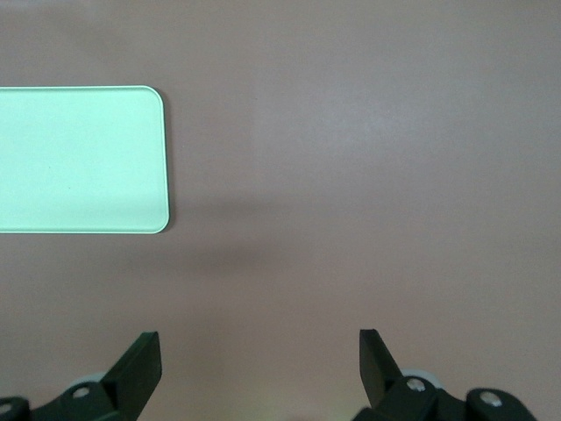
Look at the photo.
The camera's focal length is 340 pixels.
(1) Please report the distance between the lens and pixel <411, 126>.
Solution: The distance from the camera to pixel <411, 126> is 23.2 inches.
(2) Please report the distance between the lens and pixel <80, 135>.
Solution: The distance from the camera to pixel <80, 135> is 24.1 inches.
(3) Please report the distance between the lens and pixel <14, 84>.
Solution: The distance from the camera to pixel <14, 84> is 23.8 inches.
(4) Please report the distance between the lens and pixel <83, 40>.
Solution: The distance from the camera to pixel <83, 40> is 23.2 inches.
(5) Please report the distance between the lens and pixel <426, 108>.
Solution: The distance from the camera to pixel <426, 108> is 23.0 inches.
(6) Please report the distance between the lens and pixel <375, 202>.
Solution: The distance from the camera to pixel <375, 202> is 24.2 inches.
